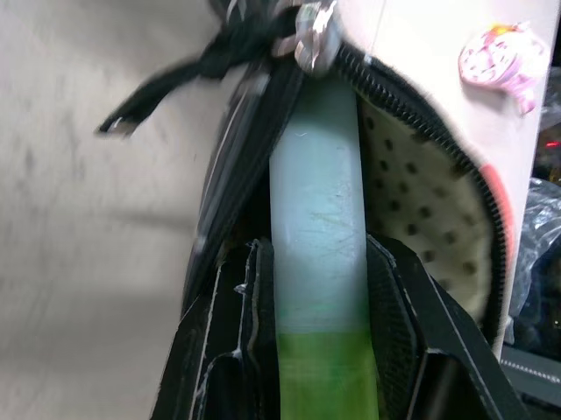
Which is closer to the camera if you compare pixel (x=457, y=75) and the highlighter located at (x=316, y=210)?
The highlighter located at (x=316, y=210)
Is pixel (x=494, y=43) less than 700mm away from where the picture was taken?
Yep
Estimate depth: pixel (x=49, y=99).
14.1cm
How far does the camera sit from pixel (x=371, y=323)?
8.2cm
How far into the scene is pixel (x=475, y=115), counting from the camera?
39.0cm
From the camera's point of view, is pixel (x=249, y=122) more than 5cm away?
Yep
